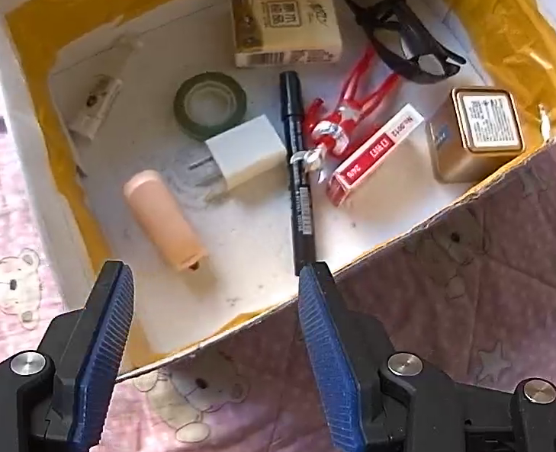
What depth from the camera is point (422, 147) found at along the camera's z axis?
0.32 meters

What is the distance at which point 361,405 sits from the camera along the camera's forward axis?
0.254ft

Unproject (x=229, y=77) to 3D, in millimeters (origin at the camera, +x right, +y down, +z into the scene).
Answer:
(-31, -100, 305)

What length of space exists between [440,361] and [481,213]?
10.4 centimetres

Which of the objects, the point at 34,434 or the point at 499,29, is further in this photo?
the point at 499,29

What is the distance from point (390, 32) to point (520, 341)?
238 millimetres

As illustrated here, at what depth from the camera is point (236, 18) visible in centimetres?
29.9

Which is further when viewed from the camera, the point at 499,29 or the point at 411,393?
the point at 499,29

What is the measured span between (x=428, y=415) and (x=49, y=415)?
6.3 centimetres

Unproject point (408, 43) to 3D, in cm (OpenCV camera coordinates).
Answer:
(9.1, -11.9, 29.2)

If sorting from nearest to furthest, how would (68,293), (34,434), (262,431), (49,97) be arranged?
(34,434) → (68,293) → (262,431) → (49,97)

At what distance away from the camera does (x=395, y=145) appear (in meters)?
0.27

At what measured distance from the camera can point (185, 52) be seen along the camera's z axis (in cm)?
31.6

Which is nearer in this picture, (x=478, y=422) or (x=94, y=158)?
(x=478, y=422)

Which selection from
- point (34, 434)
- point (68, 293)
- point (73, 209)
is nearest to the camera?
point (34, 434)

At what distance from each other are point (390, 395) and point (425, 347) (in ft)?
0.73

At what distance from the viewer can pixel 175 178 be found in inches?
11.66

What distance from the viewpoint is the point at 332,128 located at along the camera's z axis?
28.3cm

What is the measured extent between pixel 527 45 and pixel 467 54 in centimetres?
6.6

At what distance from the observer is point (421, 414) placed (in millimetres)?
73

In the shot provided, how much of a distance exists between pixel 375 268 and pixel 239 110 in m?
0.14

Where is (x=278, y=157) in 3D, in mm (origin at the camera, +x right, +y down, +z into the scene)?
(0, -42, 287)

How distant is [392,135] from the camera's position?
27.3 cm
